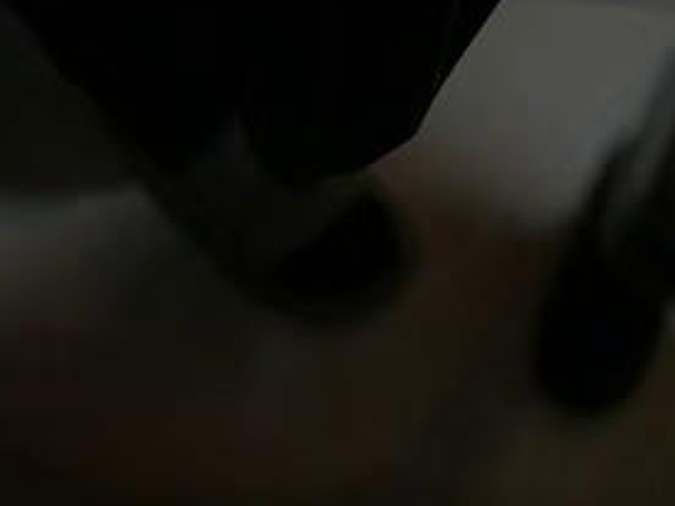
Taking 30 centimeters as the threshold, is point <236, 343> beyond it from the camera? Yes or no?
Yes.
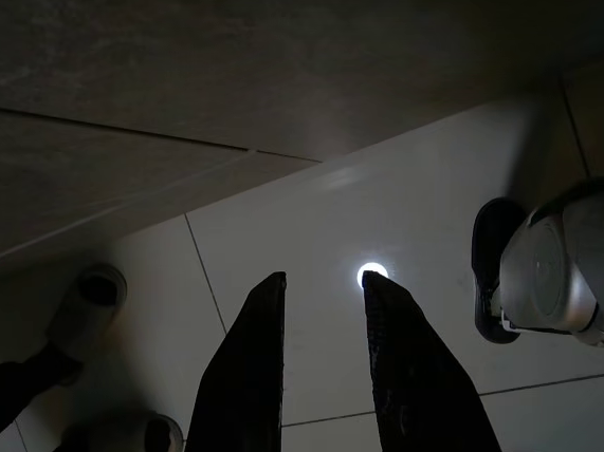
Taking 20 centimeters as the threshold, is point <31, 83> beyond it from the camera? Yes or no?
No.
